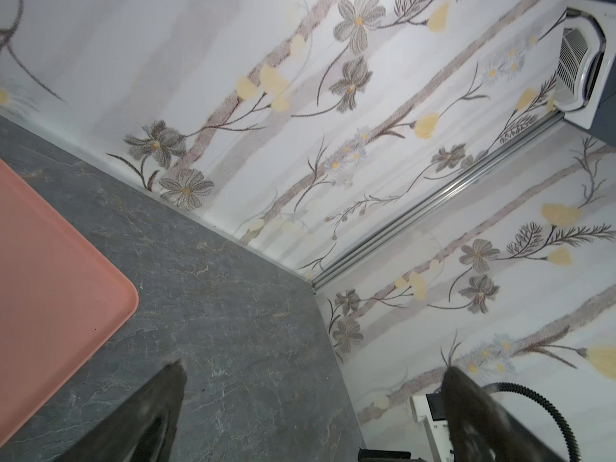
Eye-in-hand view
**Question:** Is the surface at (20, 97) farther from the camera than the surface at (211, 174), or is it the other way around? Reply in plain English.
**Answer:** Ranking the surface at (20, 97) and the surface at (211, 174) by depth, the farther comes out as the surface at (211, 174).

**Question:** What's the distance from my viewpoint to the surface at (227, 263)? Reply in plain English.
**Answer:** The surface at (227, 263) appears at a camera distance of 60 centimetres.

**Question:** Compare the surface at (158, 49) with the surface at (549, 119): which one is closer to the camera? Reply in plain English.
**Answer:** Depth-wise, of the surface at (158, 49) and the surface at (549, 119), the nearer is the surface at (158, 49).

